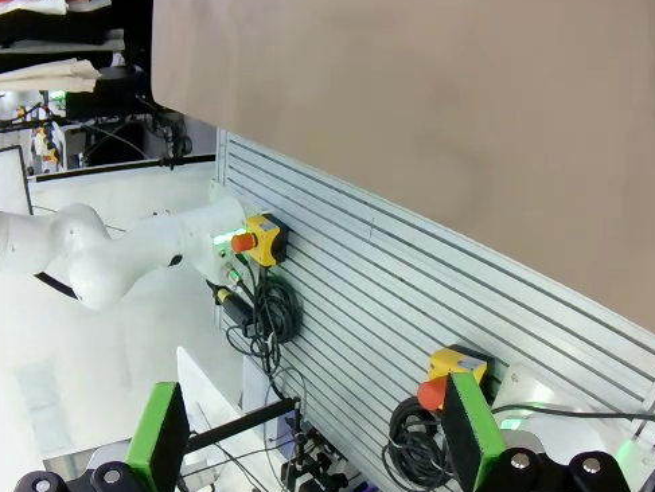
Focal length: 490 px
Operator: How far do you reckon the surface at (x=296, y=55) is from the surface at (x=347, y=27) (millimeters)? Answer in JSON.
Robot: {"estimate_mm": 103}
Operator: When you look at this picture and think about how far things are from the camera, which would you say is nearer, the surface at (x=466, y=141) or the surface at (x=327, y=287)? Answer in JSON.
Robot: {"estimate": "surface at (x=466, y=141)"}
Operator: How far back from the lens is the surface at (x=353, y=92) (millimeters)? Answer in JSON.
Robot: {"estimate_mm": 553}
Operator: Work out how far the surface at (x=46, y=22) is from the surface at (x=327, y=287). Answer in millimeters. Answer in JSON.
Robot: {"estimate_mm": 1681}
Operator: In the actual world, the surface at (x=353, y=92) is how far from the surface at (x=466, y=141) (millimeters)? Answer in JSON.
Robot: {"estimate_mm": 166}
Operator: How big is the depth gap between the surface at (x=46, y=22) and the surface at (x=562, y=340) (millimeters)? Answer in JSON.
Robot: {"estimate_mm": 1080}
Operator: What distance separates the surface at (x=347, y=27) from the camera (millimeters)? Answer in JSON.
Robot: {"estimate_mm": 535}
